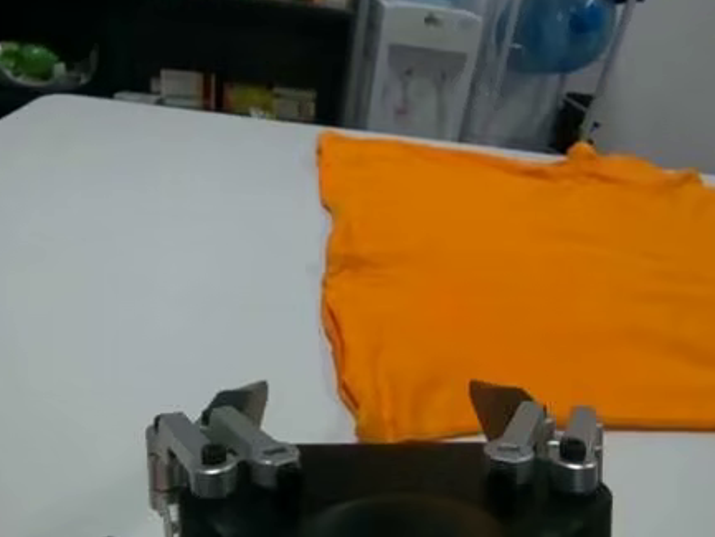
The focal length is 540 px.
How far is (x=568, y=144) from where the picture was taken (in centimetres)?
193.6

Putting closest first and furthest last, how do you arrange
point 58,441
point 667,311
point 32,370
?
1. point 58,441
2. point 32,370
3. point 667,311

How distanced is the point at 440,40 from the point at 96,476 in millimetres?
1562

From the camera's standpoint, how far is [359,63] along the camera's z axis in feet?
5.702

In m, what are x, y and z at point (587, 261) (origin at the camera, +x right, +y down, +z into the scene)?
(0.189, -0.005, 0.449)

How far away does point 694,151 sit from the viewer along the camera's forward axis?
2.197 m

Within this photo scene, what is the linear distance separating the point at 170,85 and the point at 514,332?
1.726m

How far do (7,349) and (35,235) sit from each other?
123mm

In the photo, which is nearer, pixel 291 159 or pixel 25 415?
pixel 25 415

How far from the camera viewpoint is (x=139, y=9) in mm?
1754

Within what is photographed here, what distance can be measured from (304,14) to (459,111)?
622 mm

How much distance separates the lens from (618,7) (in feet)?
5.193

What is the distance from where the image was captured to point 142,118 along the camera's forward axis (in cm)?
60.8

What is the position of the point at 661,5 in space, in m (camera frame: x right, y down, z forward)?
(1.077, -0.930, 1.914)

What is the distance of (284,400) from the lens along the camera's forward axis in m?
0.269

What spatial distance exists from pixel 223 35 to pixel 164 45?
0.670ft

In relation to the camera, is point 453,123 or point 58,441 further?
point 453,123

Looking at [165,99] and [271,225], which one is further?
[165,99]

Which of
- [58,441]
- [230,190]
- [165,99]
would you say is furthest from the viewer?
[165,99]

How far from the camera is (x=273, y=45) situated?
72.38 inches

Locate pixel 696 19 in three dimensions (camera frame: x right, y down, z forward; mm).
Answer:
(1219, -897, 1945)

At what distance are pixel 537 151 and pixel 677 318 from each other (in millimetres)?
1875

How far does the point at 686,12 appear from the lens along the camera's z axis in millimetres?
1929
